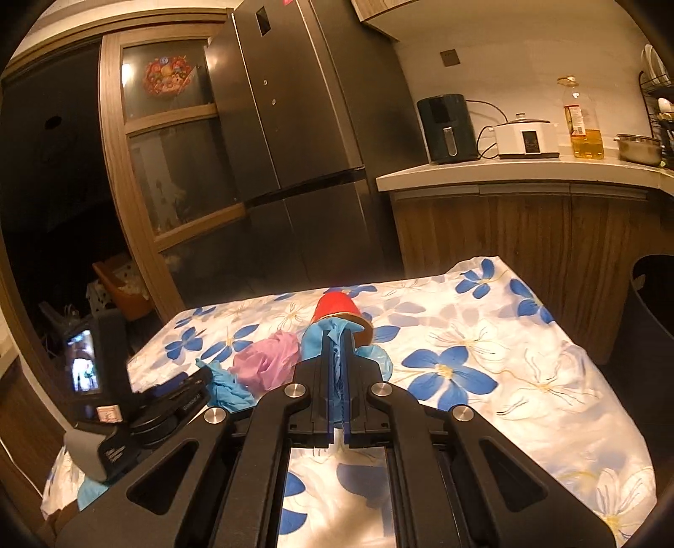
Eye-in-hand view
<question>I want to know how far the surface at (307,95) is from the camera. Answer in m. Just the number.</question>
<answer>0.701</answer>
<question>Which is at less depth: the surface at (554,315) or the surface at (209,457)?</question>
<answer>surface at (209,457)</answer>
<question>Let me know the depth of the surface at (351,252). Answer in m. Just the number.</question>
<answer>0.911</answer>
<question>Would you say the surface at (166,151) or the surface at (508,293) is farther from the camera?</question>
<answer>surface at (166,151)</answer>
